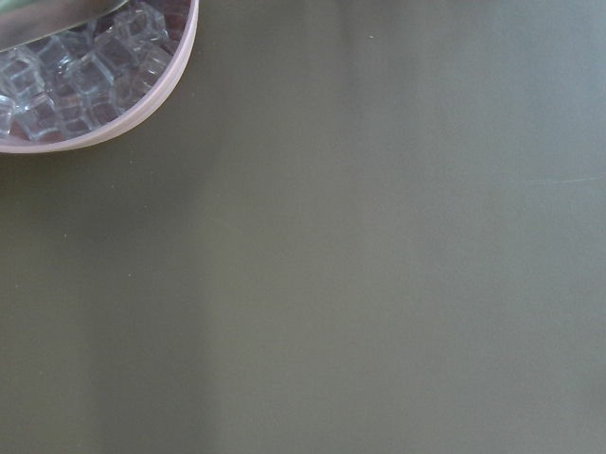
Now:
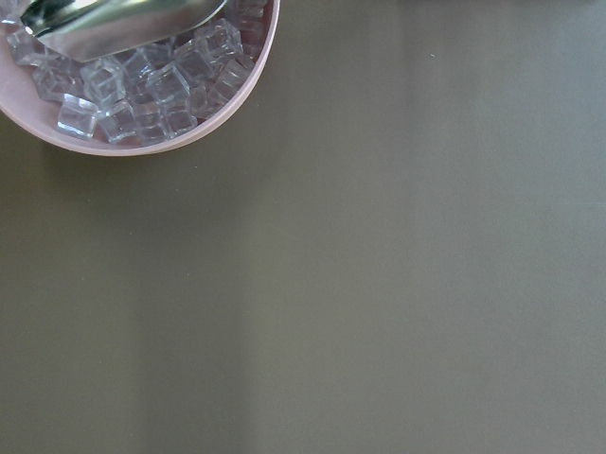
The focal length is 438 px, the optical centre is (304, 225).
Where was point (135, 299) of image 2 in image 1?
[75, 304]
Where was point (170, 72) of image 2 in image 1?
[89, 61]
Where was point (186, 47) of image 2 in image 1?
[106, 34]
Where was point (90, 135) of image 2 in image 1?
[7, 133]
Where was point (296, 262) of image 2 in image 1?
[243, 255]
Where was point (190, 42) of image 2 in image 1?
[111, 28]
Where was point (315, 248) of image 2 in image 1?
[262, 240]
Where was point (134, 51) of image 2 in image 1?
[49, 40]
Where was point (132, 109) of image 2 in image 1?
[52, 102]
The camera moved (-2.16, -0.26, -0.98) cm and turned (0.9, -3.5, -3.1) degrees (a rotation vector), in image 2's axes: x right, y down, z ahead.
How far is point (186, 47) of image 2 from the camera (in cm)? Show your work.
In image 1: (106, 34)
Lens distortion: small
With the camera's turn undone = (106, 34) rotated by (-0.9, 3.5, 3.1) degrees = (149, 37)
Disparity in x = 149 - 186 = -37 px
Pixels from centre = 149 - 304 = -155 px
Depth = (focal length * move right - pixels from centre * move ahead) / disparity = (438 * (-2.16) - (-155) * (-0.98)) / (-37) = (-946.08 - 151.9) / (-37) = -1097.98 / (-37) = 29.7 cm
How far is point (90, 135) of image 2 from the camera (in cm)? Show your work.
In image 1: (7, 133)
Lens distortion: small
With the camera's turn undone = (7, 133) rotated by (-0.9, 3.5, 3.1) degrees = (50, 129)
Disparity in x = 50 - 90 = -40 px
Pixels from centre = 50 - 304 = -254 px
Depth = (focal length * move right - pixels from centre * move ahead) / disparity = (438 * (-2.16) - (-254) * (-0.98)) / (-40) = (-946.08 - 248.92) / (-40) = -1195 / (-40) = 29.9 cm
